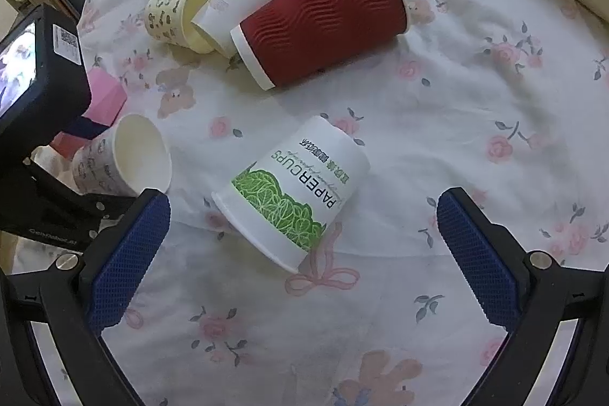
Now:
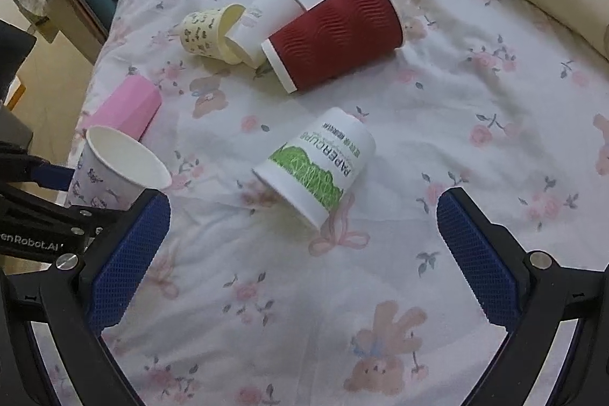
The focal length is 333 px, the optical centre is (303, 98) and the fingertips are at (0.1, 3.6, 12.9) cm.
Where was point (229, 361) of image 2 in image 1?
[200, 399]
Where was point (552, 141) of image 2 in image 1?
[581, 157]
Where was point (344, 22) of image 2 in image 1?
[333, 3]
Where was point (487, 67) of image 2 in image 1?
[509, 62]
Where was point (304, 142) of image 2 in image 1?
[276, 165]
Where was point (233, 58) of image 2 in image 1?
[204, 46]
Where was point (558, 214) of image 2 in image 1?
[584, 249]
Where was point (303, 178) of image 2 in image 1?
[273, 215]
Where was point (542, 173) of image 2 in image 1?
[569, 199]
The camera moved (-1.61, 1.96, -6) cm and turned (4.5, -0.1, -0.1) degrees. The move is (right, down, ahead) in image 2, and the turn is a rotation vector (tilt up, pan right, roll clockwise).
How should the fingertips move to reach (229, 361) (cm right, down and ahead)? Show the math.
Same point in image 1: (200, 399)
Lens distortion: too large to triangulate
Depth ~ 19.9 cm
Right of the camera ~ -5.9 cm
Down from the camera ~ 21.1 cm
From the fingertips = (right, down, depth) - fingertips = (-5.9, 21.1, 19.9) - (0.1, 3.6, 12.9) = (-6.0, 17.5, 7.0) cm
Between the fingers? no
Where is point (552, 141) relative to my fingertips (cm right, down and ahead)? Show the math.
Same point in image 1: (581, 157)
Lens distortion: too large to triangulate
Depth ~ 22.9 cm
Right of the camera ~ 21.9 cm
Down from the camera ~ 3.8 cm
From the fingertips = (right, down, depth) - fingertips = (21.9, 3.8, 22.9) - (0.1, 3.6, 12.9) = (21.8, 0.2, 10.0) cm
Between the fingers? no
